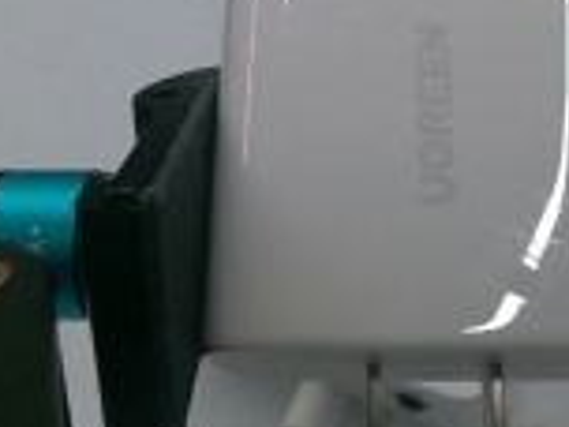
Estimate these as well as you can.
[request] how far is the point at (394, 95) from the point at (271, 245) in real life
[reply] 22 millimeters
[request] Give the depth of the point at (466, 54) relative to the camera.
[A] 93 millimeters
[B] 196 millimeters
[reply] A
[request] What's the range from the camera to the point at (271, 245)?
[A] 49 millimeters
[B] 91 millimeters
[C] 170 millimeters
[reply] B
[request] Guess how far the point at (353, 282) is from the lens.
[A] 88 millimeters
[B] 139 millimeters
[C] 36 millimeters
[D] 56 millimeters
[reply] A
[request] Depth to the point at (76, 28), please.
[A] 217 millimeters
[B] 331 millimeters
[reply] B
[request] How far off is the point at (533, 346) from whoever took this picture?
[A] 85 millimeters
[B] 173 millimeters
[reply] A
